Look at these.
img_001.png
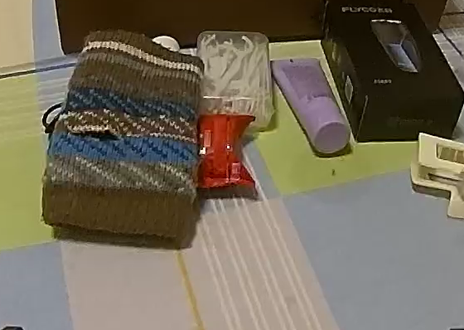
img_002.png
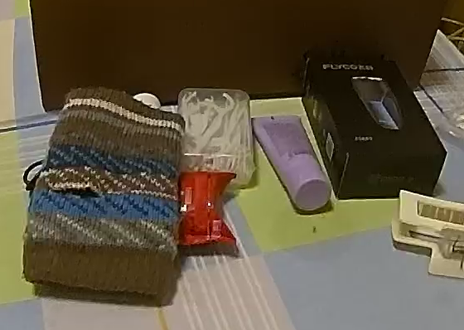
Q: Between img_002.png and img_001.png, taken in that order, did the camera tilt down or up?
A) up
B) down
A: B) down
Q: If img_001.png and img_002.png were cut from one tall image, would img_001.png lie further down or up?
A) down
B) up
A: A) down
